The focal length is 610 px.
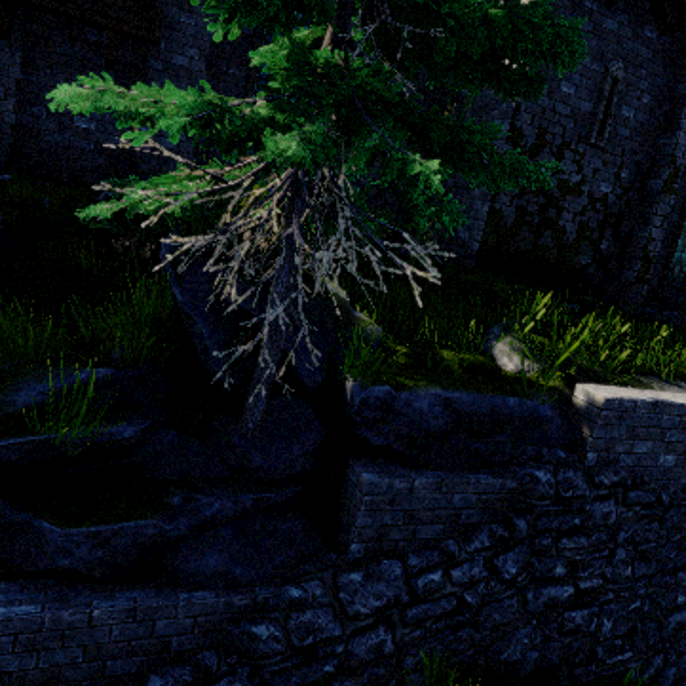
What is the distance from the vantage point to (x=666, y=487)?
321 inches

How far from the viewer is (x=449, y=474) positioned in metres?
6.88

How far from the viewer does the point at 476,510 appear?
7.00m

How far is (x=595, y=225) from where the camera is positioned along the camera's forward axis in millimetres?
12199

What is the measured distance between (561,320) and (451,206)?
5.96 m

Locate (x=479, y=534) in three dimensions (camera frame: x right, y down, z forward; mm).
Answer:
(1619, 2250, 7051)

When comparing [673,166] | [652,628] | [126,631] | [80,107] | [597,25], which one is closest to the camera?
[80,107]

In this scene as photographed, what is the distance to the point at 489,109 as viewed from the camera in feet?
37.8

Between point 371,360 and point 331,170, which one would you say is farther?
point 371,360

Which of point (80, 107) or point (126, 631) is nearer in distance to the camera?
point (80, 107)

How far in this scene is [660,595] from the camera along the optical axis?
330 inches

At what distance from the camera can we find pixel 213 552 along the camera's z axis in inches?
247

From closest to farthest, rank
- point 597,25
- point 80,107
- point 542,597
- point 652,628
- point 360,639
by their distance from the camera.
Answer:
point 80,107
point 360,639
point 542,597
point 652,628
point 597,25

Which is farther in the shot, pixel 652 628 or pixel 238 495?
pixel 652 628

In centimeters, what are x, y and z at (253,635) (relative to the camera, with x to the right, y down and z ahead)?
(-87, 291, 618)

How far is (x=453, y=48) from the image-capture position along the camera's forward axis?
5.33 m

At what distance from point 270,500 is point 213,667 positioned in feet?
5.44

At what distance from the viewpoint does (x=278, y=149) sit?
13.4 feet

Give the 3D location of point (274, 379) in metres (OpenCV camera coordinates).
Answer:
(-0.73, 0.39, 6.74)

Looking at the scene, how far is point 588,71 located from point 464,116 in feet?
8.15

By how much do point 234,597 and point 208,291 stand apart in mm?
3285

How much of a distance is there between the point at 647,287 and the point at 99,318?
10.7 metres

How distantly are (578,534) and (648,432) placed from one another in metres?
1.64
